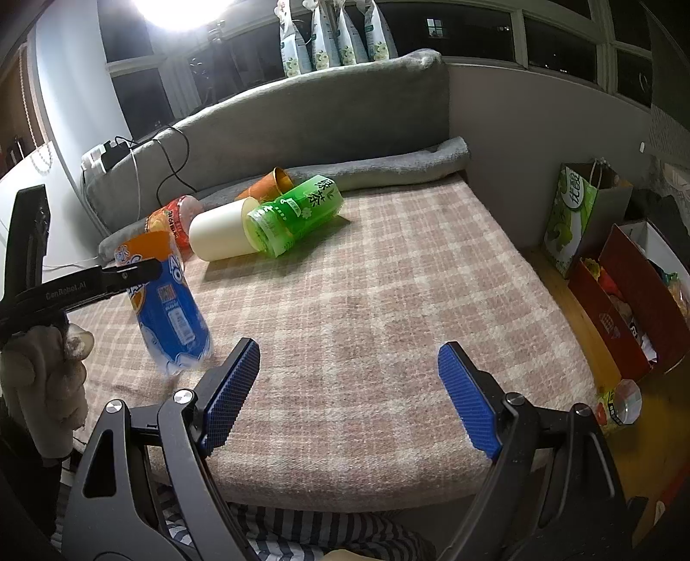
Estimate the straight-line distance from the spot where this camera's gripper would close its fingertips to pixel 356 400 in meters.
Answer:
0.081

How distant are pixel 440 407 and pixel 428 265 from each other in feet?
0.482

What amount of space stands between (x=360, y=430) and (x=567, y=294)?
573mm

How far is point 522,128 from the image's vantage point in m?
0.364

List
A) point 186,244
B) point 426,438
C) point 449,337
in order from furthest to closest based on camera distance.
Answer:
point 186,244 > point 449,337 > point 426,438

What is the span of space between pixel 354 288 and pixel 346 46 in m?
0.508

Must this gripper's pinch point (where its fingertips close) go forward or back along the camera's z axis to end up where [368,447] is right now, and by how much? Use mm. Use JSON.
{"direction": "forward", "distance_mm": 27}

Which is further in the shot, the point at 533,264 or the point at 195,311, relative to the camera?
the point at 533,264

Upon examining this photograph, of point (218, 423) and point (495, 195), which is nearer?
point (218, 423)

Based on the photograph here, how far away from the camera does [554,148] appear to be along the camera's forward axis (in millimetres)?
379

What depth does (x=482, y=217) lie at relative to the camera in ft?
0.985

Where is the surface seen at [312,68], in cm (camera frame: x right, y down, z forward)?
(-7.6, -45.0, 45.7)

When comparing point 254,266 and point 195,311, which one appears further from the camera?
point 254,266

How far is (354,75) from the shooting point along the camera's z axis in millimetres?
324

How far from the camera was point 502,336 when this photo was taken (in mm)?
189

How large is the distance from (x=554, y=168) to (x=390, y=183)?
1.294 feet

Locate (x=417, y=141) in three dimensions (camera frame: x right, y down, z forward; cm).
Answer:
(12.0, -22.3, 40.1)

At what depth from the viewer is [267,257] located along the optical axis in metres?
0.335

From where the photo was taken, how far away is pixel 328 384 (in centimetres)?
19.7

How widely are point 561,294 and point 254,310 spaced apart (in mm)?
615

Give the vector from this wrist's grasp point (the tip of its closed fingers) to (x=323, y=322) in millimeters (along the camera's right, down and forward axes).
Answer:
(-23, 9, 113)

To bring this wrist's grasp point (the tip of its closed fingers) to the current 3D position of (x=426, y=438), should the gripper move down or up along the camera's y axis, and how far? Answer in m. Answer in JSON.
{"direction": "down", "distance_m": 0.078}

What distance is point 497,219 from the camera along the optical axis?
0.515m

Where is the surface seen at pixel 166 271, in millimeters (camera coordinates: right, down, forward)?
(-151, -1, 185)

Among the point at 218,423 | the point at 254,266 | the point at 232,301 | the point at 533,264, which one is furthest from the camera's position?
the point at 533,264

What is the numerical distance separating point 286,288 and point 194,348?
0.401 feet

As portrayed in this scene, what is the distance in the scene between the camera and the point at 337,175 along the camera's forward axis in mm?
380
